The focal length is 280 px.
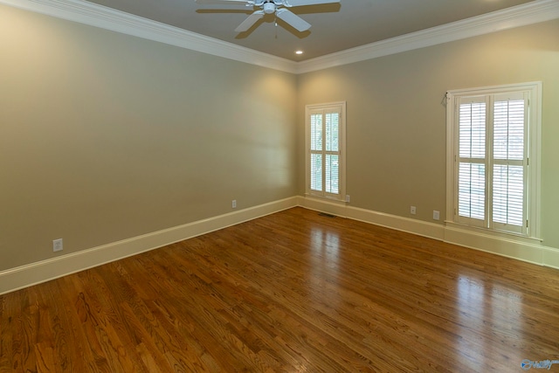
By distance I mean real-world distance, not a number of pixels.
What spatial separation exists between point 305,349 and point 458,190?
10.3ft

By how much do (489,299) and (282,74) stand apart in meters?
4.69

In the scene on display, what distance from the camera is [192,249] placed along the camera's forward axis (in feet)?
12.7

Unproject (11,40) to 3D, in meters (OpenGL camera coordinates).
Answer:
(-2.60, 1.42, -2.75)

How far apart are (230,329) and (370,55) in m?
4.43

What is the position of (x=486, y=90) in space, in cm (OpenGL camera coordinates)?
(257, 120, -353)

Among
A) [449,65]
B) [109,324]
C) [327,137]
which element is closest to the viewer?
[109,324]

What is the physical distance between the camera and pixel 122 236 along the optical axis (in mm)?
3627

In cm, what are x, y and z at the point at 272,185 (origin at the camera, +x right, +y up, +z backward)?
(-14, 2, -554)

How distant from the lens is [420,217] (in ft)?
14.2

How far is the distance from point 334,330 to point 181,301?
141 cm

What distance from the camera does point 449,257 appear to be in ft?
11.7

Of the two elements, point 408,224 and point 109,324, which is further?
point 408,224

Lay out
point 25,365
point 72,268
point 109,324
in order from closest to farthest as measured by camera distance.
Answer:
point 25,365
point 109,324
point 72,268

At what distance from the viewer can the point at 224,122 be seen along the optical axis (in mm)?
4609

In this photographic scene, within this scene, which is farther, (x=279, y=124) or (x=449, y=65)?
(x=279, y=124)

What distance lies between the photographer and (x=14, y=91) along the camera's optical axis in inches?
110

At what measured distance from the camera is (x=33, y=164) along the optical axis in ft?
9.63

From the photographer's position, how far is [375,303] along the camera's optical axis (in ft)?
8.52

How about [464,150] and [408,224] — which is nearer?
[464,150]

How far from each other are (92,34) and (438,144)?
459 centimetres

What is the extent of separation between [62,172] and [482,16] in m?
5.21

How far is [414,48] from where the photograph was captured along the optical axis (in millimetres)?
4141
